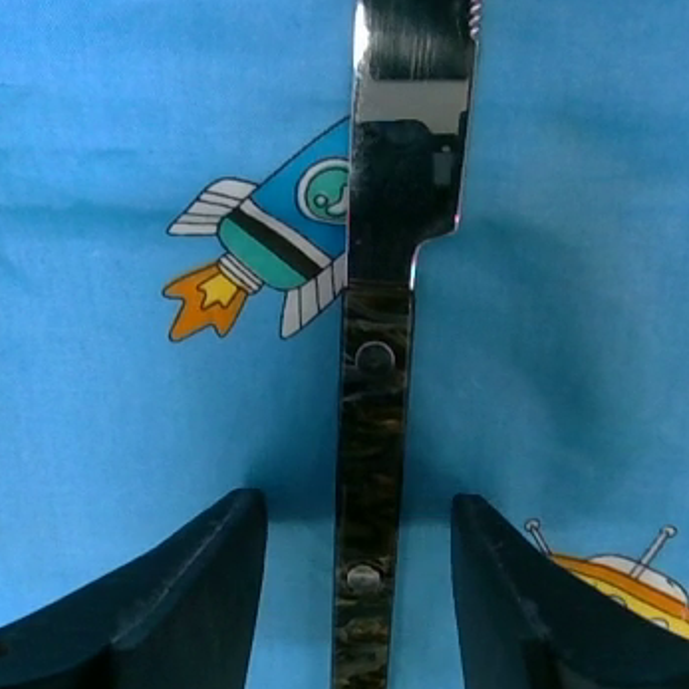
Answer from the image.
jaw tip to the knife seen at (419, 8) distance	9cm
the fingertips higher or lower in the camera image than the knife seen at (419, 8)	lower
